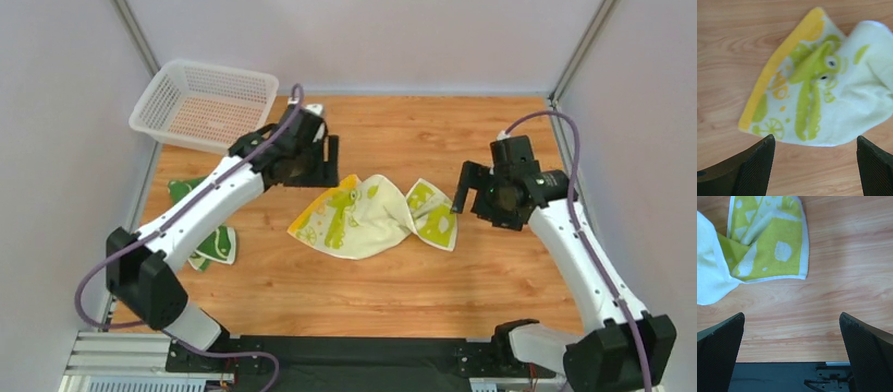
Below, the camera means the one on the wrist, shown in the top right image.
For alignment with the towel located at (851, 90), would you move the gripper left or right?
right
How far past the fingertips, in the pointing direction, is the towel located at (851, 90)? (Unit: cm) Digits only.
17.5
